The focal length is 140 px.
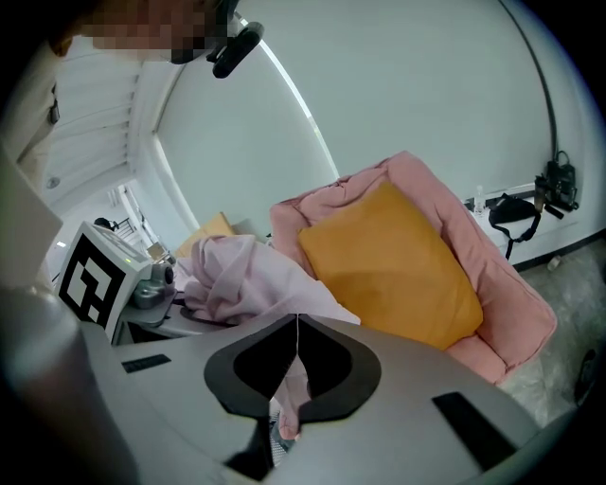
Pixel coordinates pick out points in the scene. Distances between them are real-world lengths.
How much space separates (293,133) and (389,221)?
77.8 centimetres

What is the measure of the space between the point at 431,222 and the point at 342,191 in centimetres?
32.4

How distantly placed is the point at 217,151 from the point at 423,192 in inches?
54.56

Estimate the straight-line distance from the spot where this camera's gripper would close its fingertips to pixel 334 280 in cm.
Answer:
27.2

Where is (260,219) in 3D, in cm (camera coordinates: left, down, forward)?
(35.6, -20.3, 120.8)

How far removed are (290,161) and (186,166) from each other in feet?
4.099

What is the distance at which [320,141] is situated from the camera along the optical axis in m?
0.721

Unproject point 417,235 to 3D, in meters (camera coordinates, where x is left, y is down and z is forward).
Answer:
(-0.281, -0.018, 0.293)

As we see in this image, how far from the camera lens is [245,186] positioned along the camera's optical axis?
106.9 centimetres

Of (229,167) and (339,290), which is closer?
(339,290)

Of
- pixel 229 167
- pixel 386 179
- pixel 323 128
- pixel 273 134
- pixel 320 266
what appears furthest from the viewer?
pixel 229 167

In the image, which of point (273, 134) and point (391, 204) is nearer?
point (391, 204)

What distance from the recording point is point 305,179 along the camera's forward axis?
0.885 metres

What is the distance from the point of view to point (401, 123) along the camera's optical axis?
49.7 centimetres

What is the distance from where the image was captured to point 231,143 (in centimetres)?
89.4

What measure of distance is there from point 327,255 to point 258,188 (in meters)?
0.895

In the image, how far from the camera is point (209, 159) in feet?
3.400

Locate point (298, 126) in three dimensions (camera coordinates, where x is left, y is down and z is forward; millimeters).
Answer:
(18, -683, 706)

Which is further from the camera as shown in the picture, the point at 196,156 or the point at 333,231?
the point at 196,156

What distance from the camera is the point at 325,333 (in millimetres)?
72

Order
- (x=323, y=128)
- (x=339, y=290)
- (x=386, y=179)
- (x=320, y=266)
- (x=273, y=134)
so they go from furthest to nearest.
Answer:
1. (x=273, y=134)
2. (x=323, y=128)
3. (x=386, y=179)
4. (x=320, y=266)
5. (x=339, y=290)

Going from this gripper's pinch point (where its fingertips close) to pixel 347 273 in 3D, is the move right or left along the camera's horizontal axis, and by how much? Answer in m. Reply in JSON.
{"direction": "right", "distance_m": 0.120}

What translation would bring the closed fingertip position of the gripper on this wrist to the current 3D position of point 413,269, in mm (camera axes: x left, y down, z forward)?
(-258, 8, 165)

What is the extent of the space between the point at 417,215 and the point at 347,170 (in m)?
0.544

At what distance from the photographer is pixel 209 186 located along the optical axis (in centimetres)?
120.8

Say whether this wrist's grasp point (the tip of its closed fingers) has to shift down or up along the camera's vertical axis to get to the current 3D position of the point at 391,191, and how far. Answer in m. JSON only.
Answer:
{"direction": "up", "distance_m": 0.205}

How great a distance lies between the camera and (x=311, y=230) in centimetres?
46.4
